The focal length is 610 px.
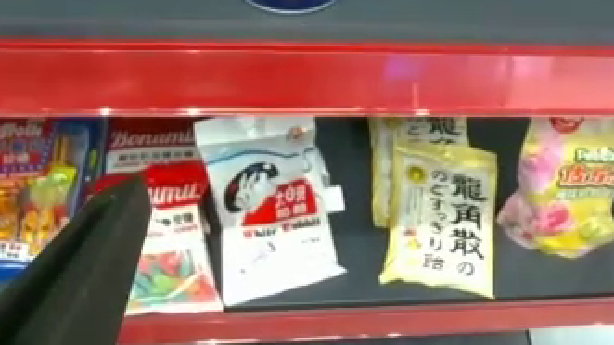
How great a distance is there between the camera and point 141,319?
0.673 metres

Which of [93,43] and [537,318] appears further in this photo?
[537,318]

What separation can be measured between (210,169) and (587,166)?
41.5cm

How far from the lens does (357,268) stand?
705 mm

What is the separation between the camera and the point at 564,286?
27.94 inches

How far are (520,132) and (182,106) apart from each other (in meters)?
0.591

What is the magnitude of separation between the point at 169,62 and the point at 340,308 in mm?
430

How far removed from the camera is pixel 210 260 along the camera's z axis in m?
0.694

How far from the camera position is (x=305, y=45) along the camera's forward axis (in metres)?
0.324

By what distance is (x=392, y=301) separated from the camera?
2.247 feet

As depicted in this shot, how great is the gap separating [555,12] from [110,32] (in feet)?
0.796

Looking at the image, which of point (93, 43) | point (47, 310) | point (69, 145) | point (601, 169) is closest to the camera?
point (47, 310)

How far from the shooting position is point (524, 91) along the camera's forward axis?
1.146 ft

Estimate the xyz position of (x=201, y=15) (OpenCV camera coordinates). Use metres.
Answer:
(-0.054, -0.080, 0.327)

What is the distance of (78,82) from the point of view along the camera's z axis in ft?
1.074

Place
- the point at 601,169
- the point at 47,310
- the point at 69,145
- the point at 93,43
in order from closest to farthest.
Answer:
the point at 47,310, the point at 93,43, the point at 601,169, the point at 69,145

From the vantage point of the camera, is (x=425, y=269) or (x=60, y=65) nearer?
(x=60, y=65)

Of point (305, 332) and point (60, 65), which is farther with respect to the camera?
point (305, 332)

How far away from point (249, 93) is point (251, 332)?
1.414 feet

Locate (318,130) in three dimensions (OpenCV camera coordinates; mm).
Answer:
(16, -52, 808)

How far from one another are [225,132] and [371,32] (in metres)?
0.424

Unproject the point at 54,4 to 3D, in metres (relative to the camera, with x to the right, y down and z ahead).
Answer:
(-0.130, -0.086, 0.329)

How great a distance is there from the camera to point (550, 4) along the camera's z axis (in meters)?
0.350
